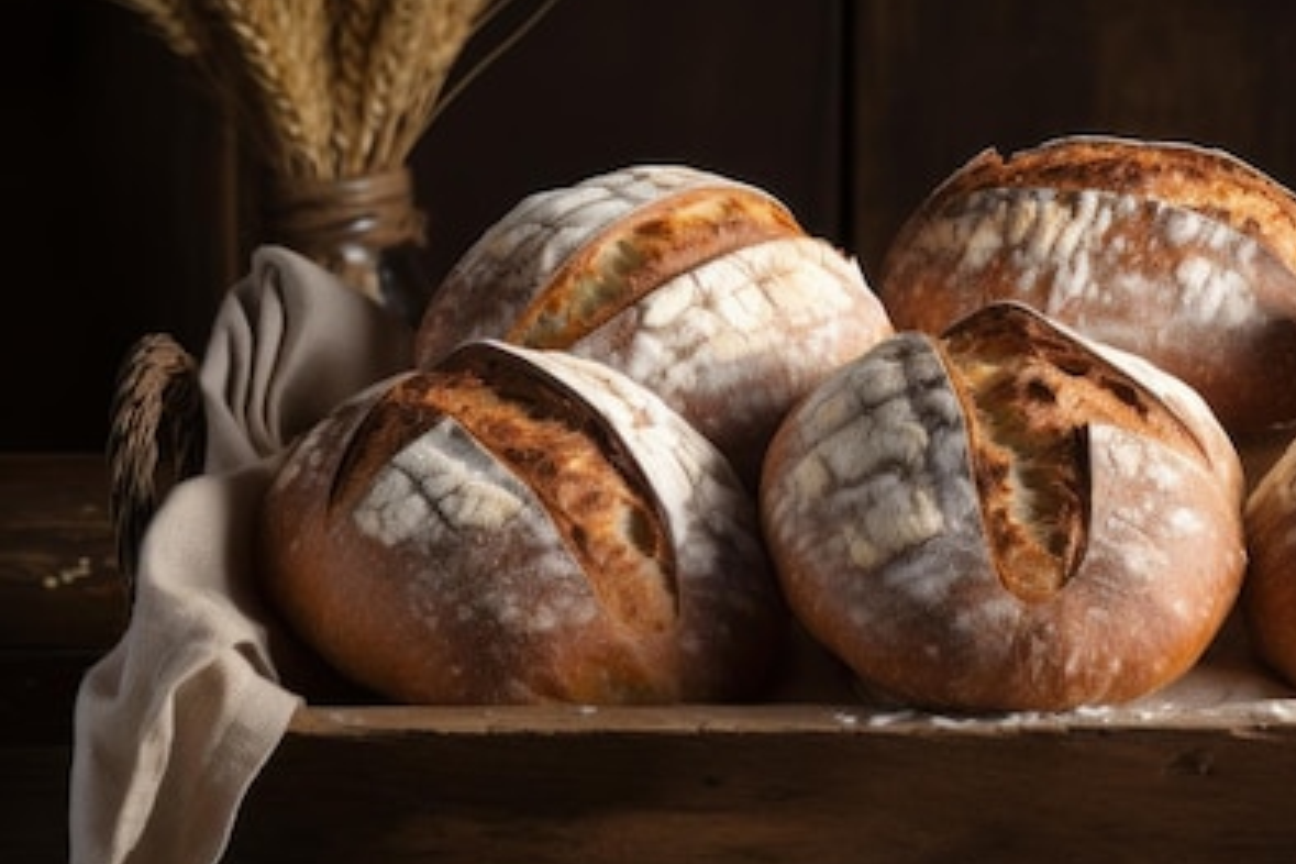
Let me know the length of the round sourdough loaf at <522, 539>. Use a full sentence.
From one end to the other, the round sourdough loaf at <522, 539> is roughly 0.20 m.
